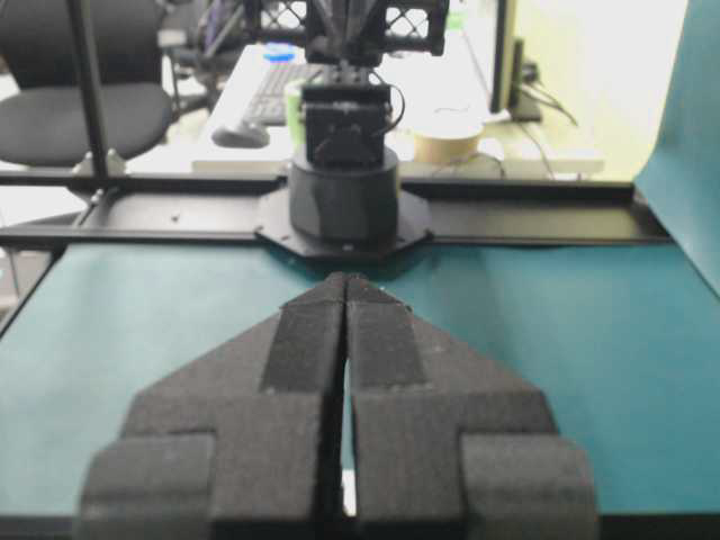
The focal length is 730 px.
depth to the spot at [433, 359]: 0.102 metres.
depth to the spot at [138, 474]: 0.079 metres.
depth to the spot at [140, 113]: 2.017 metres.
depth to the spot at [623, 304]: 0.585 metres.
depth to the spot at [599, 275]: 0.628 metres.
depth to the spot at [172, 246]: 0.671 metres.
